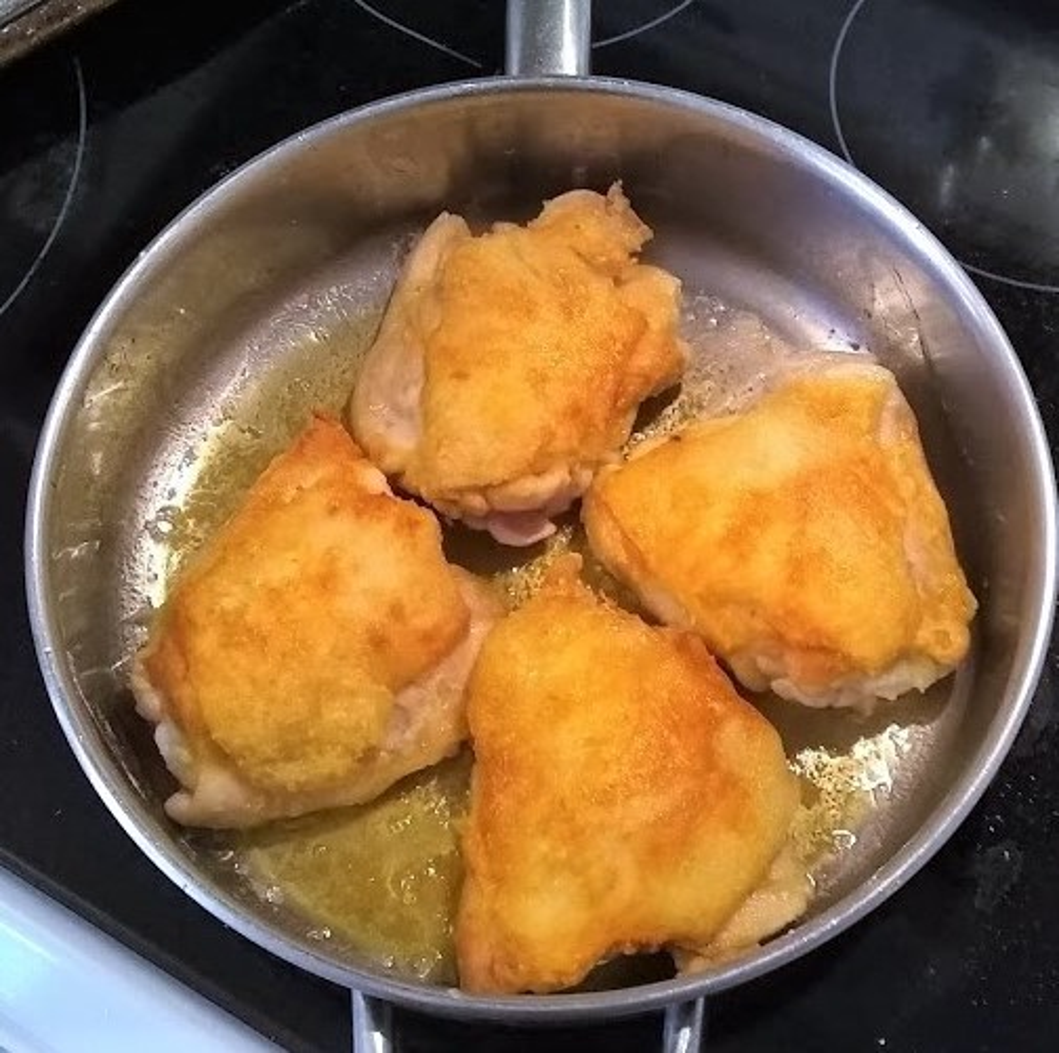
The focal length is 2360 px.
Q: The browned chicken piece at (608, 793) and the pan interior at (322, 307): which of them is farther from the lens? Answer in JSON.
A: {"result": "pan interior"}
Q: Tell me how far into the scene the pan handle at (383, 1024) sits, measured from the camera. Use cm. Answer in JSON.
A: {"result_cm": 61.8}
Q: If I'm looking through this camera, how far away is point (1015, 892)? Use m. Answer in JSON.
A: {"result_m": 0.647}
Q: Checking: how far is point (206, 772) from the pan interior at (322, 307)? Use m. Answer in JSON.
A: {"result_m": 0.163}
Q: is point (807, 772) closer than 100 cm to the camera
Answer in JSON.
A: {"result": true}
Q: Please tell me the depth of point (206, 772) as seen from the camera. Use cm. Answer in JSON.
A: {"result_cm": 63.0}
